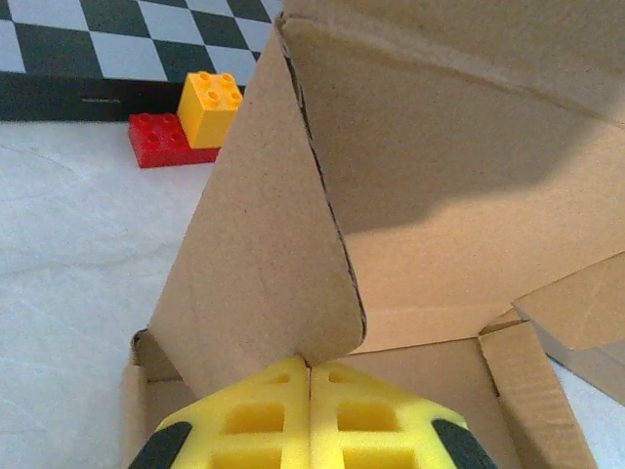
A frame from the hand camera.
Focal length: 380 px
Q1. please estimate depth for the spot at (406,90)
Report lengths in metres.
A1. ~0.080 meters

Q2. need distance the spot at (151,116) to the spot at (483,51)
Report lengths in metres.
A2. ~0.242 meters

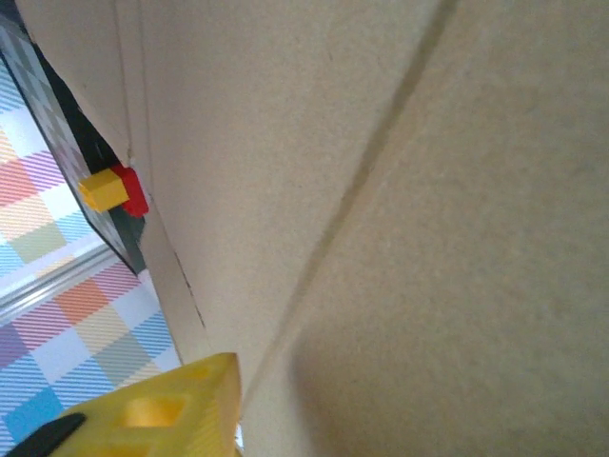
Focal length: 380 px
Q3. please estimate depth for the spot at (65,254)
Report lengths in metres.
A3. ~0.846 meters

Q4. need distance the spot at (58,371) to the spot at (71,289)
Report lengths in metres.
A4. ~0.187 meters

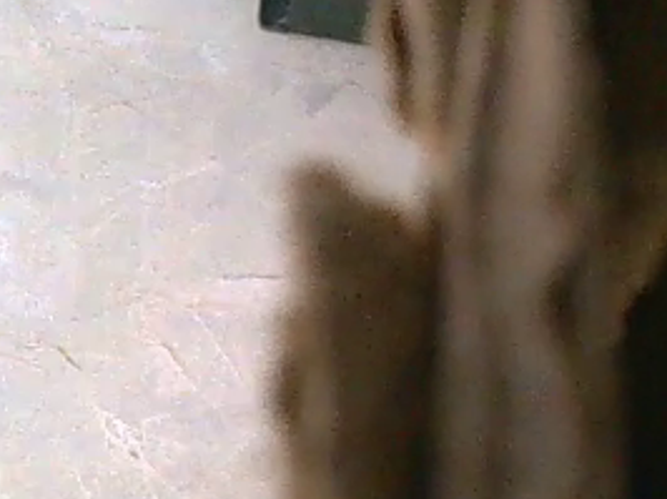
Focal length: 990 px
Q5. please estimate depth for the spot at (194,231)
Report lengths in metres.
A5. ~0.250 meters

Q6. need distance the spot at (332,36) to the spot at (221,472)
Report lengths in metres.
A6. ~0.112 meters

